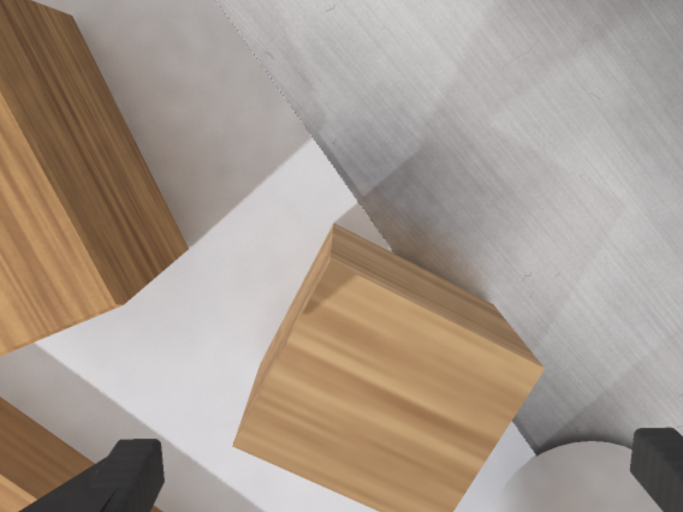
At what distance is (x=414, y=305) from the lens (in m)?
0.126

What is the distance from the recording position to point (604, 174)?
0.168 m

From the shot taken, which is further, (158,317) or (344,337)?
(158,317)

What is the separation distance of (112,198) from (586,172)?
0.422ft

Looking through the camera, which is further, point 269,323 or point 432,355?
point 269,323

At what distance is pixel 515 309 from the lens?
0.178m

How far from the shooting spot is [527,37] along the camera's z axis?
16.0 cm

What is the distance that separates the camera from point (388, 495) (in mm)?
137

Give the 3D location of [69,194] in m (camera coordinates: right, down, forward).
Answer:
(-0.054, -0.012, 0.117)

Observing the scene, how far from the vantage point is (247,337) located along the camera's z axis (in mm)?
178

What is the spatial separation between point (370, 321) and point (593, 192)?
86mm

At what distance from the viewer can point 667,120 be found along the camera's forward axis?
0.165 metres

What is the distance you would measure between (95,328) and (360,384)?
91 millimetres

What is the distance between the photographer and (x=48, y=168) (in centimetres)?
11.3

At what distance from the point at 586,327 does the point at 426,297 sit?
0.071 meters

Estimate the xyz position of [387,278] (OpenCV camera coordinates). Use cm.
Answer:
(1.1, 0.5, 13.6)
